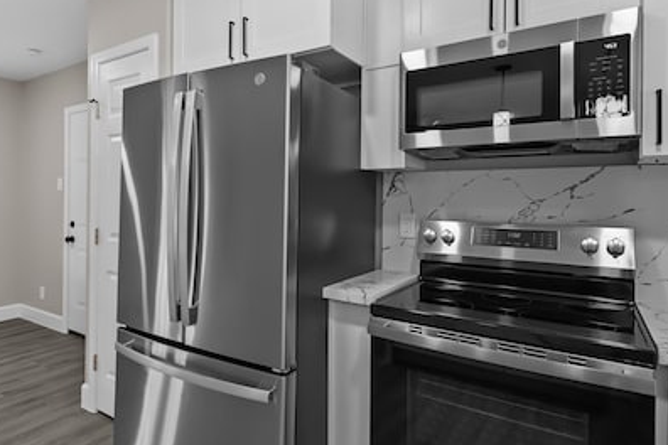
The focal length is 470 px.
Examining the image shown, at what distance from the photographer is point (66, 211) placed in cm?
434

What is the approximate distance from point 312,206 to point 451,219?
0.73 m

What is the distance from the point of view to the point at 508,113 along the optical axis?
1715 mm

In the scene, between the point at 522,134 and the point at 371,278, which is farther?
the point at 371,278

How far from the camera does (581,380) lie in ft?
4.63

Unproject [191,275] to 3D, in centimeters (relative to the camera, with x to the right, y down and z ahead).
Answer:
(-57, 21, 183)

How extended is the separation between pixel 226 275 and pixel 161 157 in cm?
60

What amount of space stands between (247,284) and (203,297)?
0.22m

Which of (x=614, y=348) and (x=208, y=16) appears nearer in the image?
(x=614, y=348)

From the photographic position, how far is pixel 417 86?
1890 millimetres

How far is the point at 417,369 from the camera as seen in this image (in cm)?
168

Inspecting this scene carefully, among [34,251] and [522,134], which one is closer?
[522,134]

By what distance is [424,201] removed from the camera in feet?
7.60

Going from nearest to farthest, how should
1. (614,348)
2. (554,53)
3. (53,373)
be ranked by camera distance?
(614,348) → (554,53) → (53,373)

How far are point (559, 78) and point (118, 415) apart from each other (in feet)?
7.43

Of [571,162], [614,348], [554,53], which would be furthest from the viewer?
[571,162]

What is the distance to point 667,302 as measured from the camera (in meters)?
1.91

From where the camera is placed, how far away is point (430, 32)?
191 centimetres

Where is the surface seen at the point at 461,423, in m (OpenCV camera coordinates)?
(0.39, 0.64, 1.61)

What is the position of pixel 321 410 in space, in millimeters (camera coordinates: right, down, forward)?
(-62, 741, 1913)

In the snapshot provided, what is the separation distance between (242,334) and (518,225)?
47.4 inches

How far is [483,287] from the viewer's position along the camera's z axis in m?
2.05

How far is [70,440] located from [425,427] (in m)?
2.00
